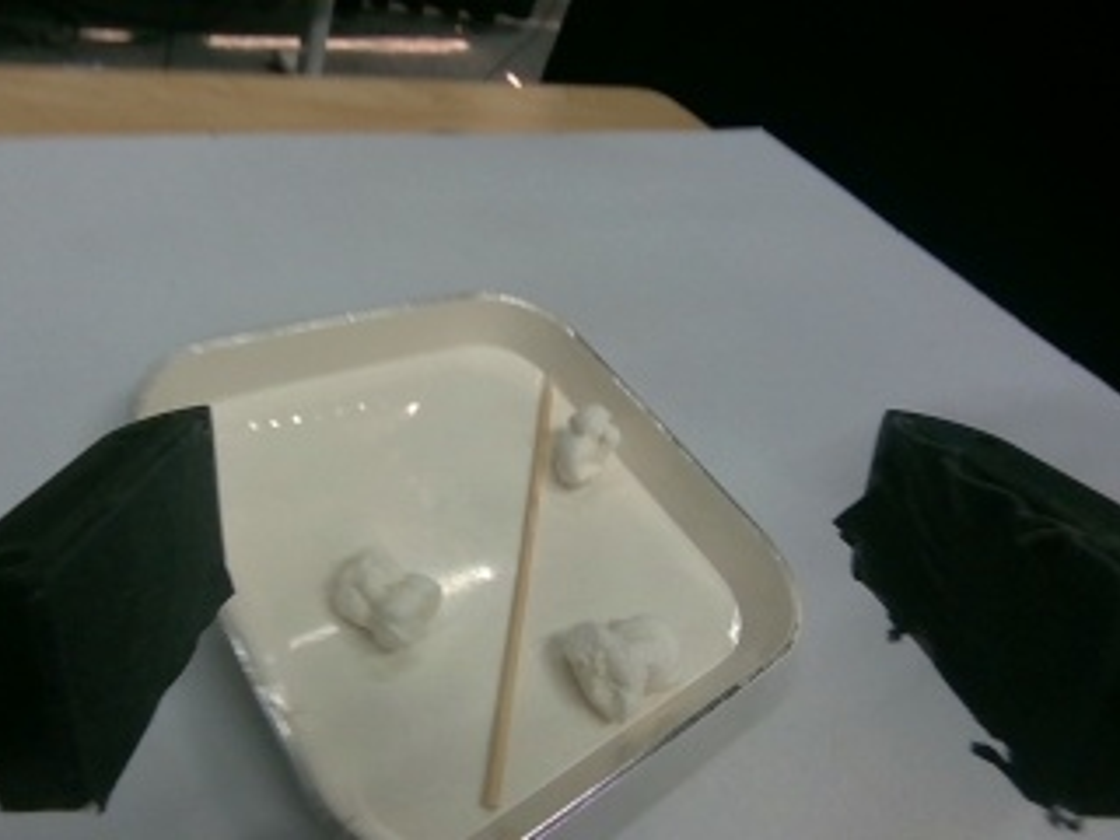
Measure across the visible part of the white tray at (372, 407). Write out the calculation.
True size ≈ 15.1 cm
Edge pixels: (309, 324), (614, 777)
Apparent size = √((614 - 309)² + (777 - 324)²) = 546 px
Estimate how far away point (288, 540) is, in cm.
19.9
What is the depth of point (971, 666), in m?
0.072
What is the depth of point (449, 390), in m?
0.257
